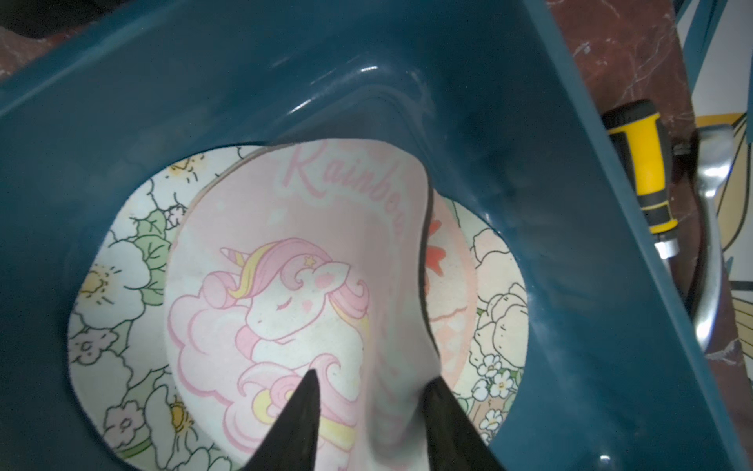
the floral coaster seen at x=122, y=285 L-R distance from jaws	left by 0.13 m
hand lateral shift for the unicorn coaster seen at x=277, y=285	left by 0.05 m
